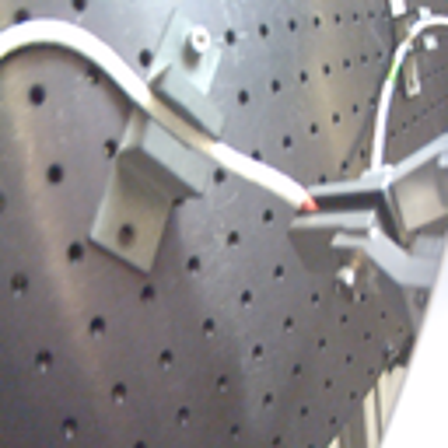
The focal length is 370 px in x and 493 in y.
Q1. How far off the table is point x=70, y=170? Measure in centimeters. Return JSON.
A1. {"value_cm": 0.0}

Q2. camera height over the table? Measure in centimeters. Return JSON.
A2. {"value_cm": 14.7}

